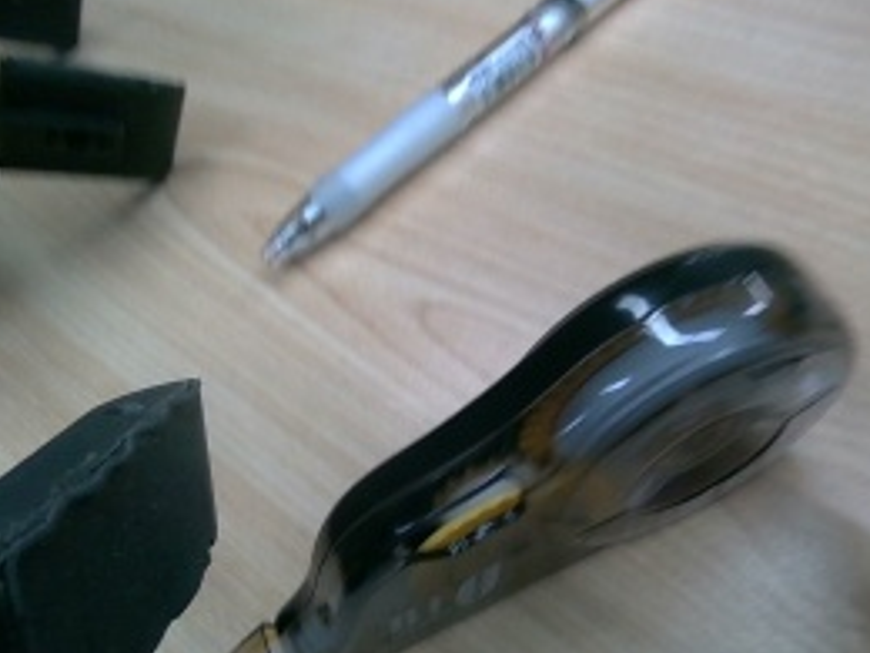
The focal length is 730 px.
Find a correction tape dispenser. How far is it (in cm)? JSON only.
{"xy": [570, 463], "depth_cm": 9.0}
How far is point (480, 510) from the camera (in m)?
0.091
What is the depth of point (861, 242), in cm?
13.5
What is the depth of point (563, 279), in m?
0.144
